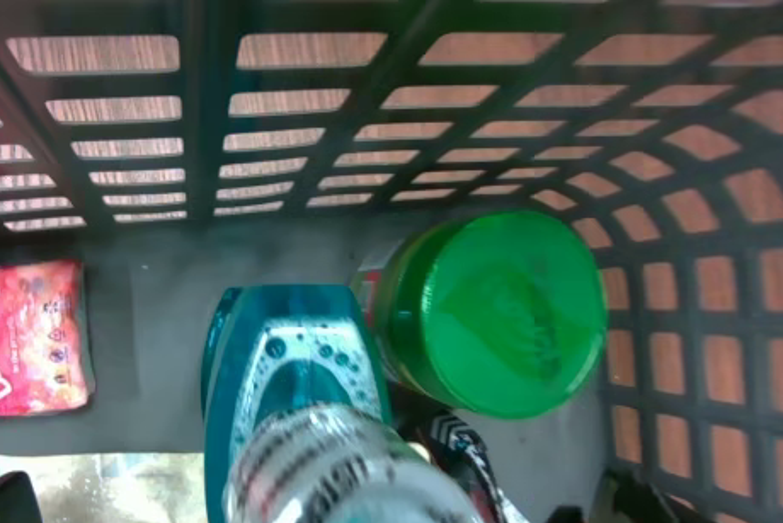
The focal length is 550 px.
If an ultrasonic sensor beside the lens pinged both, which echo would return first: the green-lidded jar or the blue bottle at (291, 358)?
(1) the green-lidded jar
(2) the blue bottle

2

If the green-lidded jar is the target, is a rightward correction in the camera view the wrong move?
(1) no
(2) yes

1

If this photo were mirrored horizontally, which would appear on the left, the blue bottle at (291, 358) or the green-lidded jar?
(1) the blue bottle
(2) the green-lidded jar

2

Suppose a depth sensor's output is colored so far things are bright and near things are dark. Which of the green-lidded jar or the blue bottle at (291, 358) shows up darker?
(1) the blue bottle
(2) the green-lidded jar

1

